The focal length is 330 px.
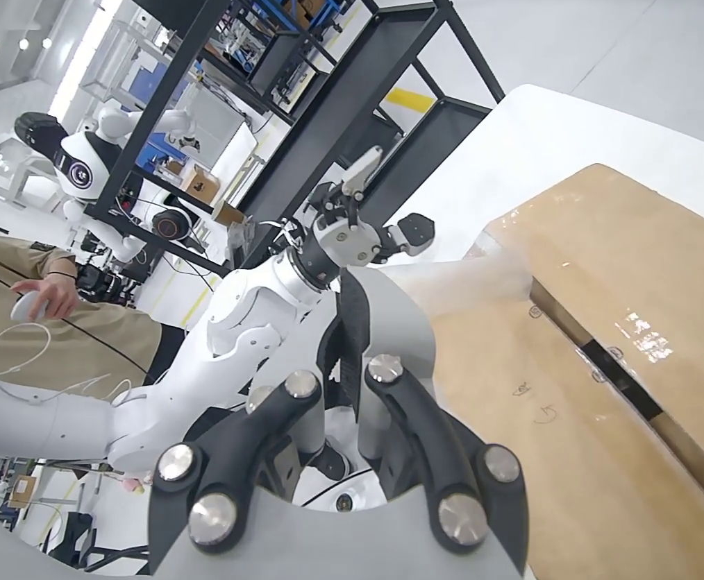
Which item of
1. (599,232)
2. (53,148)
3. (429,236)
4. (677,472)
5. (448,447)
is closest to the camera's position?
(448,447)

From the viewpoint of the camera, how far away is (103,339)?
30.51 inches

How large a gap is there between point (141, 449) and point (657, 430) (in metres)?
0.566

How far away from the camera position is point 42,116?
127.7cm

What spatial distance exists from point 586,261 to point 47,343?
3.045 ft

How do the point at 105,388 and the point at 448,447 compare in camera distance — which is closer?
the point at 448,447

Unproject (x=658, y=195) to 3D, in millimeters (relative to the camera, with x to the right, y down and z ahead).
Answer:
(236, -71, 241)

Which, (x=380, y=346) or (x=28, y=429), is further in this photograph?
(x=28, y=429)

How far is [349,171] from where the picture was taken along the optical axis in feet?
1.100

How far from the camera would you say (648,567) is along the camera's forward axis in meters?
0.179

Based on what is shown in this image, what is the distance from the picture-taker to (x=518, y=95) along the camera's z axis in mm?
582

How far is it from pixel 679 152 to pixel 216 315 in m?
0.600

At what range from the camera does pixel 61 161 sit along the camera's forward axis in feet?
4.184

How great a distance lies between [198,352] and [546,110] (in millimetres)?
649

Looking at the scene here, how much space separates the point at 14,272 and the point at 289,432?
38.70 inches

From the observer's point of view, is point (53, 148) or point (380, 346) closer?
point (380, 346)

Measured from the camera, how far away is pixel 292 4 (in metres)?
2.979

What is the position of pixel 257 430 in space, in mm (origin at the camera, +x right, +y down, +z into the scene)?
(-20, 29, 70)

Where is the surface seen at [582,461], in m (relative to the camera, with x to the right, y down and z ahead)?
(0.153, 0.116, 0.220)

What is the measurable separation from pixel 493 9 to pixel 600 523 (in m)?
2.086

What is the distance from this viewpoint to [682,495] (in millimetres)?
181

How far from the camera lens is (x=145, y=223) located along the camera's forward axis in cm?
132.6

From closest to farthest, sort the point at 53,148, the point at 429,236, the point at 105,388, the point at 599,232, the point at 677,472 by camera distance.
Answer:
the point at 677,472
the point at 599,232
the point at 429,236
the point at 105,388
the point at 53,148
